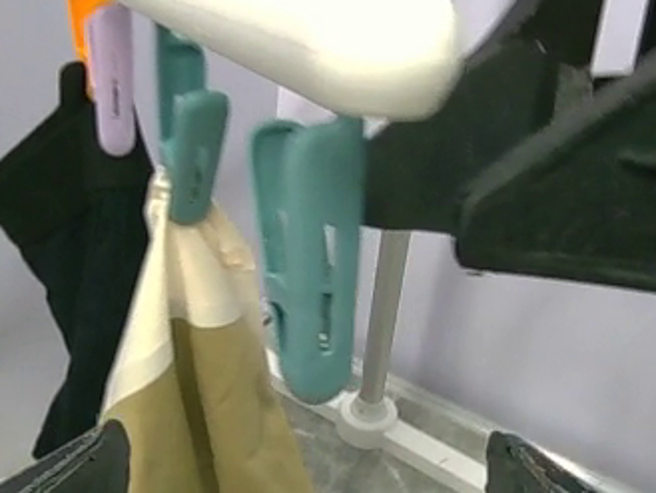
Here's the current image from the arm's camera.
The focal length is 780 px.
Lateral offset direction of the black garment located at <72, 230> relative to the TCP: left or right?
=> left
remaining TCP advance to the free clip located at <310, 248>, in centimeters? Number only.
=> 3.5
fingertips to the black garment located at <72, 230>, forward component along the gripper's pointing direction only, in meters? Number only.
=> 0.206
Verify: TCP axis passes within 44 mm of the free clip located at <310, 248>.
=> yep
